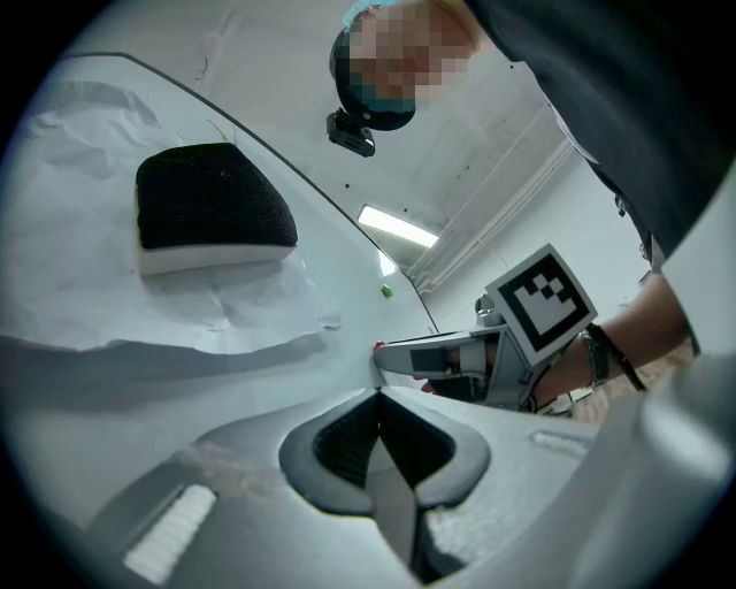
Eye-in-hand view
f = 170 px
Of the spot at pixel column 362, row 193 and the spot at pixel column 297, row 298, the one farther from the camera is the spot at pixel column 362, row 193.
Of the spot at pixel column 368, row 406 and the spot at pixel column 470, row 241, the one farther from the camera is the spot at pixel column 470, row 241.
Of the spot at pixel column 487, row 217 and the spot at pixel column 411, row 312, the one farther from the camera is the spot at pixel column 487, row 217.
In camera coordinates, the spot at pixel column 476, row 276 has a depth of 2.89m.
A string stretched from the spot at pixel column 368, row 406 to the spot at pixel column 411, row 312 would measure 0.39m.
